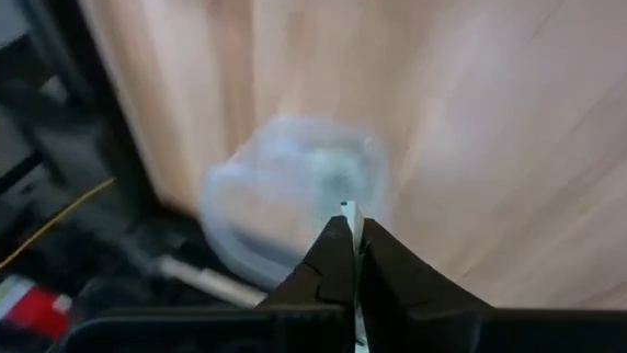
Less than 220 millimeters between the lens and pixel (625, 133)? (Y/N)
Y

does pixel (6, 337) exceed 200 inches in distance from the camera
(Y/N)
N

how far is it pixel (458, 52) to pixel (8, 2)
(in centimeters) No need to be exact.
Estimated: 21 centimeters.

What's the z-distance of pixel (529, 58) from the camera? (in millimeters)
Estimated at 116 millimeters.

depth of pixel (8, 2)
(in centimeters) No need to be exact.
Approximately 18 centimeters.

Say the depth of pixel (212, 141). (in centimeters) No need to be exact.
Pixel (212, 141) sits about 22 centimeters away.

